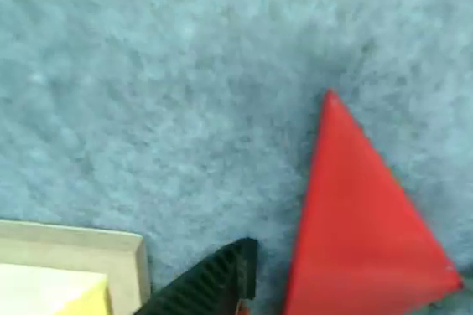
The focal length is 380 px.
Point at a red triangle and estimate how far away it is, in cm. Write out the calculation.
Pixel: (370, 264)
Endpoints: (299, 227), (447, 257)
Apparent size = √((447 - 299)² + (257 - 227)²) = 151 px
True size ≈ 4.1 cm
Distance from the camera = focal length · true size / apparent size = 380 · 4.1 / 151 = 10.3 cm
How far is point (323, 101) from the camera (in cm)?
9.1
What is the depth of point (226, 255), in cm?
10.8
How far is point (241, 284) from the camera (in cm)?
10.7
